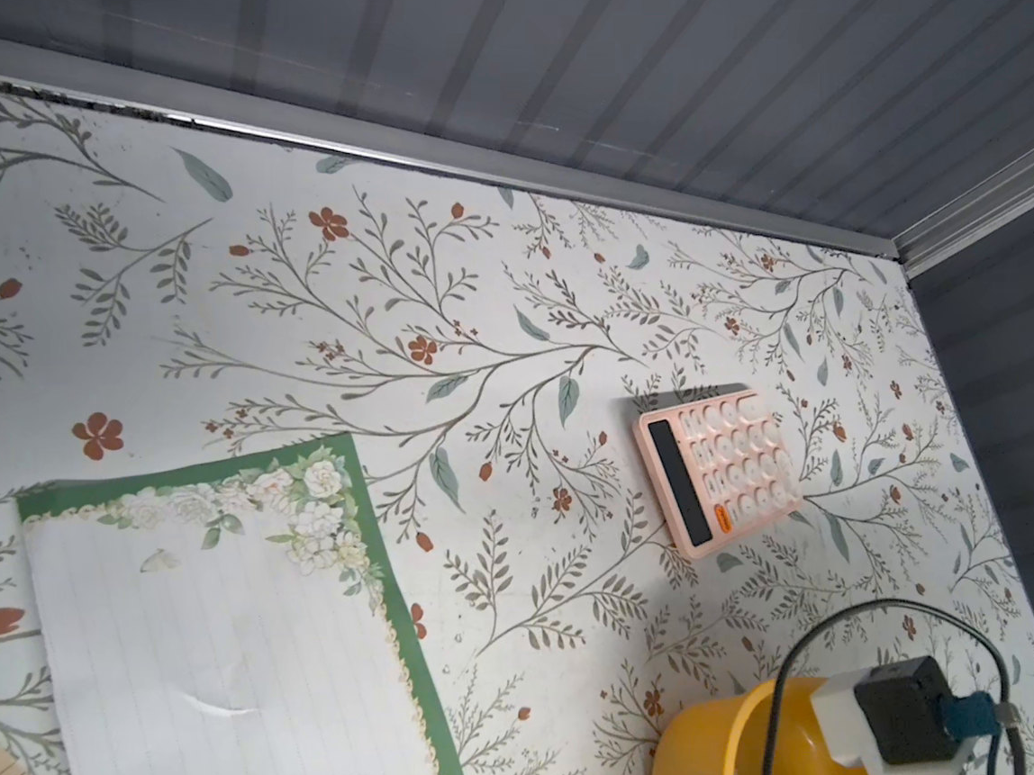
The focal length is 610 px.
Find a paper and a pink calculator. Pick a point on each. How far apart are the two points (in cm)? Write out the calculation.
Paper: pixel (243, 684), depth ≈ 23.2 cm
Pink calculator: pixel (718, 459), depth ≈ 38.8 cm
Difference across the image ≈ 24.6 cm
Depth difference = 38.8 − 23.2 = 15.6 cm
Distance = √(difference across the image² + depth difference²) = √(24.6² + 15.6²) = 29.1 cm
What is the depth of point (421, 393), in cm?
30.9
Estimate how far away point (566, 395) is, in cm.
35.7
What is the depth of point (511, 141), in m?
0.415
